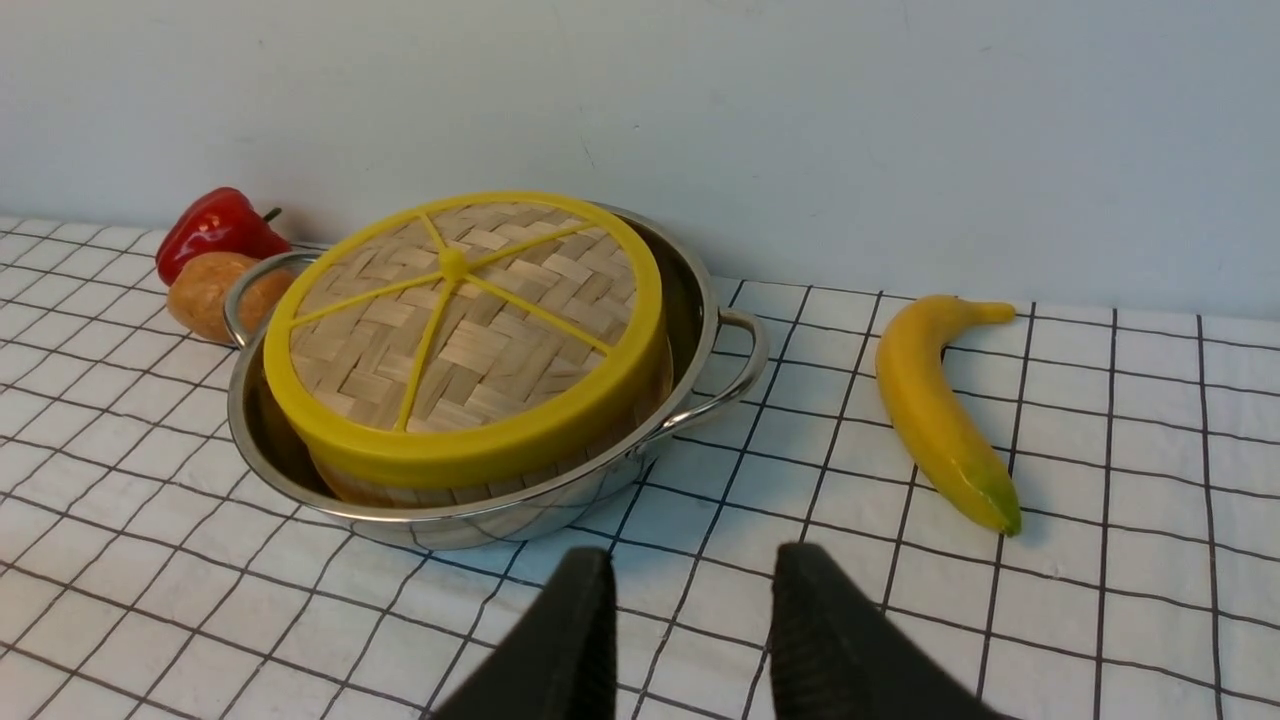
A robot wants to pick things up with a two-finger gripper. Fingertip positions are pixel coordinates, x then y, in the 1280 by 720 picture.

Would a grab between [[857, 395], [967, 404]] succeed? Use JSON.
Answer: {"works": true}

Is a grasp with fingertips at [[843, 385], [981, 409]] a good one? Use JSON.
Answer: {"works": true}

